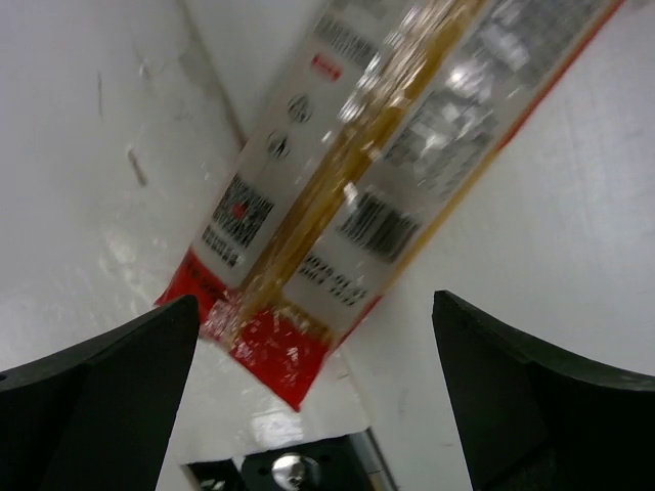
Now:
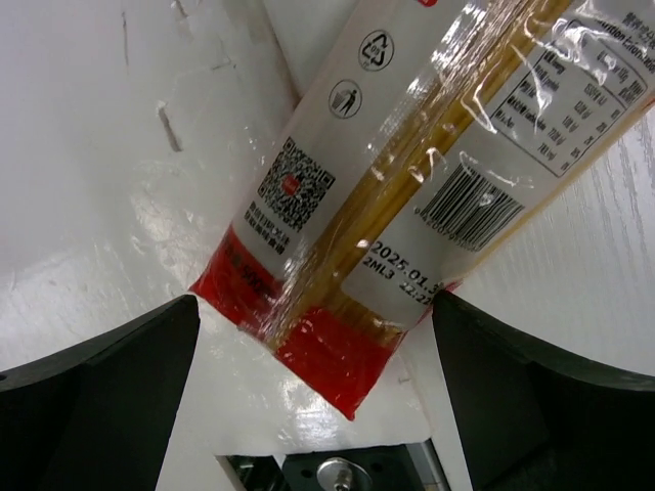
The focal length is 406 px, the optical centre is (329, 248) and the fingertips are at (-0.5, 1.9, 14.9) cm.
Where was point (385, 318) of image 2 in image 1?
[320, 318]
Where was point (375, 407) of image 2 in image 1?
[321, 404]
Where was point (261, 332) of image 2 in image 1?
[217, 334]
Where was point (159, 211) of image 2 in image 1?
[126, 237]
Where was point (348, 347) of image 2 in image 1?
[292, 344]
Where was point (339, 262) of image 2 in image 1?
[279, 271]
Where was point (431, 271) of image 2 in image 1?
[353, 277]
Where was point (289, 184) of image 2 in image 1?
[237, 210]
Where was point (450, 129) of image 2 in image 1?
[357, 167]
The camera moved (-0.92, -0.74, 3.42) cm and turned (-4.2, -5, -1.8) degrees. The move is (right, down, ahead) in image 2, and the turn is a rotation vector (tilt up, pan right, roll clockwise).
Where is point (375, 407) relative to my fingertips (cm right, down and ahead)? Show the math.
Same point in image 1: (321, 404)
Lens distortion: small
Corrected for the turn = (321, 404) rotated by (4.2, 5, 1.8) degrees = (352, 371)
Shift in y = 371 − 407 = -36 px
Pixels from centre = 371 − 248 = 123 px
Depth = (focal length × move down − pixels from centre × move ahead) ÷ shift = (406 × (-0.74) − 123 × 3.42) ÷ (-36) = (-300.44 − 420.66) ÷ (-36) = -721.1 ÷ (-36) = 20.0 cm
Right of the camera = (x − centre x) × depth ÷ focal length = (375 − 329) × 20.0 ÷ 406 = 2.3 cm
Down from the camera = (y − centre y) × depth ÷ focal length = (407 − 248) × 20.0 ÷ 406 = 7.8 cm
From the fingertips = (right, down, depth) − fingertips = (2.3, 7.8, 20.0) − (-0.5, 1.9, 14.9) = (2.8, 5.9, 5.1) cm
Is that point where the fingertips would close? no
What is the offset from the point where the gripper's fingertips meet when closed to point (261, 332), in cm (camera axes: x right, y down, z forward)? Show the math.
Same point in image 1: (217, 334)
Lens distortion: small
Corrected for the turn = (217, 334) rotated by (4.2, 5, 1.8) degrees = (253, 299)
Shift in y = 299 − 332 = -33 px
Pixels from centre = 299 − 248 = 51 px
Depth = (focal length × move down − pixels from centre × move ahead) ÷ shift = (406 × (-0.74) − 51 × 3.42) ÷ (-33) = (-300.44 − 174.42) ÷ (-33) = -474.86 ÷ (-33) = 14.4 cm
Right of the camera = (x − centre x) × depth ÷ focal length = (261 − 329) × 14.4 ÷ 406 = -2.4 cm
Down from the camera = (y − centre y) × depth ÷ focal length = (332 − 248) × 14.4 ÷ 406 = 3.0 cm
From the fingertips = (right, down, depth) − fingertips = (-2.4, 3.0, 14.4) − (-0.5, 1.9, 14.9) = (-1.9, 1.1, -0.5) cm
Is that point where the fingertips would close? yes
